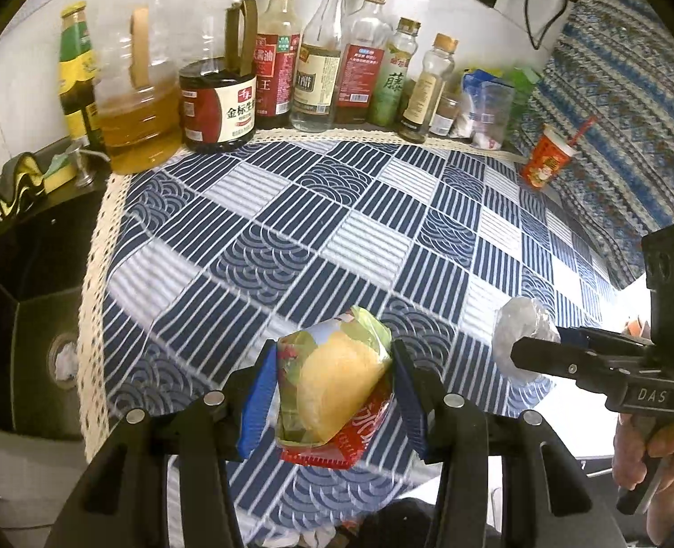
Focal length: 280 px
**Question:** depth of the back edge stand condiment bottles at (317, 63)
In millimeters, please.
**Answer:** 278 millimeters

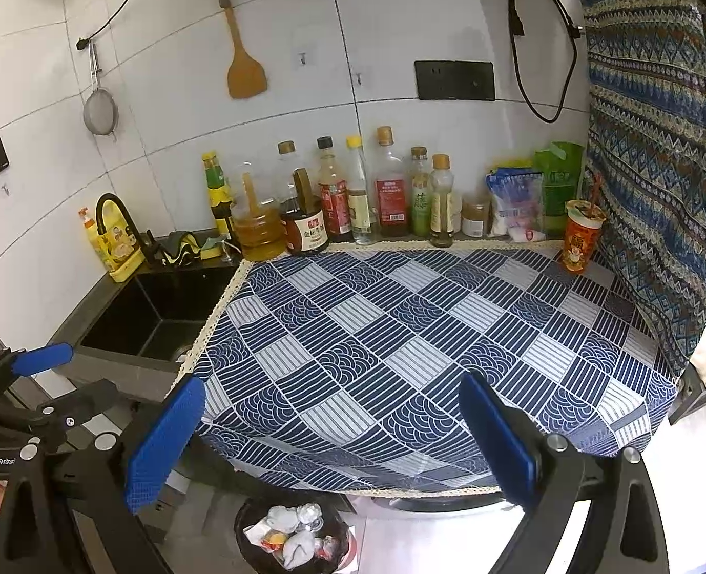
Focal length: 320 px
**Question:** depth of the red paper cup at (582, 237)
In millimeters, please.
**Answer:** 486 millimeters

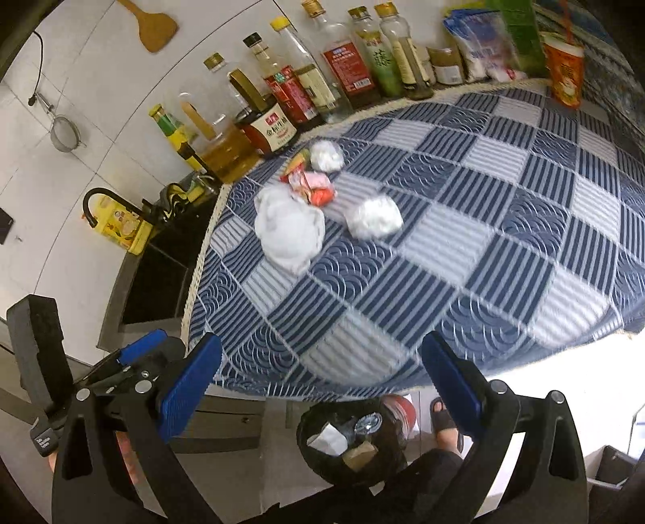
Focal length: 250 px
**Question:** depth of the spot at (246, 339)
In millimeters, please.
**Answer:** 282 millimeters

